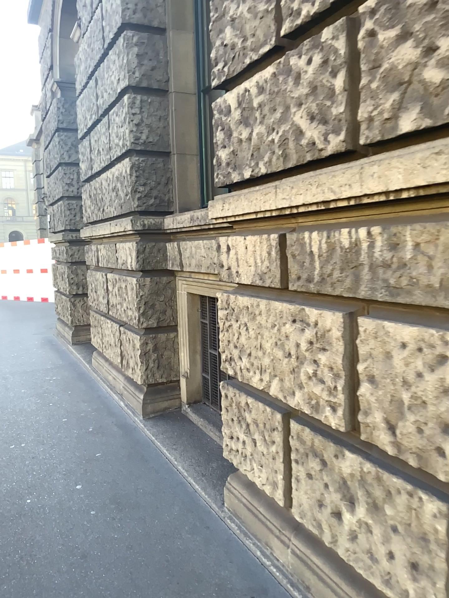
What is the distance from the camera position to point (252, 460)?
8.28 ft

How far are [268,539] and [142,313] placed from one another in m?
2.45

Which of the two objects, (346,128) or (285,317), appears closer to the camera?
(346,128)

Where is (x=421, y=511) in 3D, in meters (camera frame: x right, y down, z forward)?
(0.60, 0.67, 1.51)

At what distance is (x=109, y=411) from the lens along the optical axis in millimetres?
4672

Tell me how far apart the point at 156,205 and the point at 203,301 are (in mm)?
928

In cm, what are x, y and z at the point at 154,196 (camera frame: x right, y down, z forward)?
(-60, -83, 428)

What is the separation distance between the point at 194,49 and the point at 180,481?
11.4 feet

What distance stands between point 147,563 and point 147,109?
343cm

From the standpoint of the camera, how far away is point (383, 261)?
160cm

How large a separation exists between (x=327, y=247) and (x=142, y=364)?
2.97m

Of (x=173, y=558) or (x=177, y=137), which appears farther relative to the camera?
(x=177, y=137)

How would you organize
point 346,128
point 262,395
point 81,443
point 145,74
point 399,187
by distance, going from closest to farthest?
point 399,187 < point 346,128 < point 262,395 < point 81,443 < point 145,74

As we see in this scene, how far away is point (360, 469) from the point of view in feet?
5.79

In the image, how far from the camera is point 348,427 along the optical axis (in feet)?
5.99

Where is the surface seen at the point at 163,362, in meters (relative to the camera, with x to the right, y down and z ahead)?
(-0.54, 0.63, 4.51)

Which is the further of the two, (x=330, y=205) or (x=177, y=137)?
(x=177, y=137)

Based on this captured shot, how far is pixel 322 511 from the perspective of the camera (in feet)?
6.63

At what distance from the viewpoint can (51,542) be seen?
2.66 m

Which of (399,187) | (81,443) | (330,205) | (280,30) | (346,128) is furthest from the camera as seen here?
(81,443)

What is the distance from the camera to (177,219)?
405cm

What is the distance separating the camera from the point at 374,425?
5.54 ft

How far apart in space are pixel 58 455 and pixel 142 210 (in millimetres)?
2078
